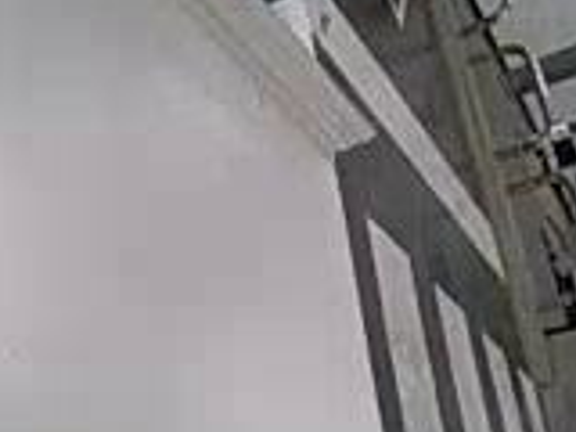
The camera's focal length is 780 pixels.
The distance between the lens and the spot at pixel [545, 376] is 642 cm.
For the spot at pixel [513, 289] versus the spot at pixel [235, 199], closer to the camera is the spot at pixel [235, 199].
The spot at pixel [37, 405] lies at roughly 28 cm from the camera.
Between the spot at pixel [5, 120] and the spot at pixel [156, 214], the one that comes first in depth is the spot at pixel [5, 120].
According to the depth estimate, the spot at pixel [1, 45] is 33 cm from the camera.
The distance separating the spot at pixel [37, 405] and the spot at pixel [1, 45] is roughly 16 cm.
